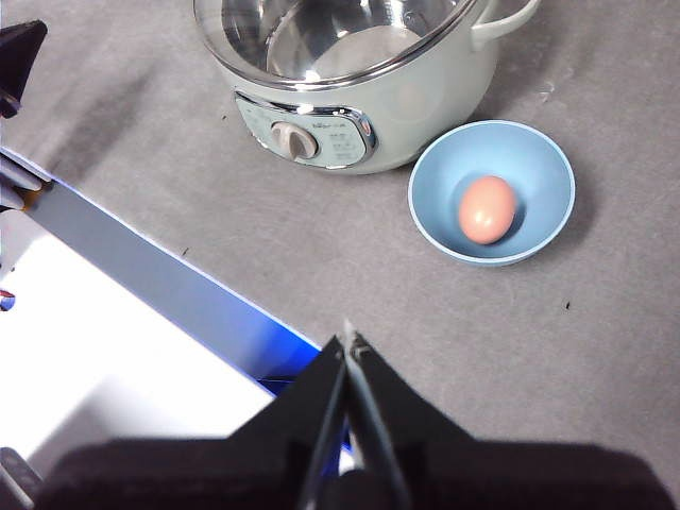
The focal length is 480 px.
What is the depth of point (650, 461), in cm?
32.1
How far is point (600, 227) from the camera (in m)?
0.39
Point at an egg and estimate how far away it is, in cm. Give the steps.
Location: (487, 209)
Endpoints: (488, 175), (488, 243)
Apparent size = 243 - 175 = 68 px
Actual size ≈ 5.5 cm
Depth = focal length · actual size / apparent size = 480 · 5.5 / 68 = 38.8 cm
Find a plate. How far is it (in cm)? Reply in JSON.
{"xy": [541, 171], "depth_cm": 38.3}
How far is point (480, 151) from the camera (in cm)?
39.9
